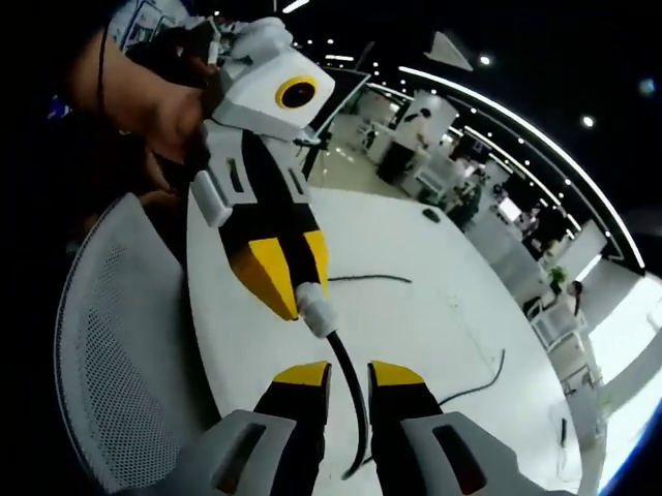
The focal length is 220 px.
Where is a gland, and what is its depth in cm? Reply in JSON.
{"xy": [313, 307], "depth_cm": 11.6}
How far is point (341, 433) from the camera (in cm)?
22.6
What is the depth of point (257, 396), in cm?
22.2
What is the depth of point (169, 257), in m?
0.264
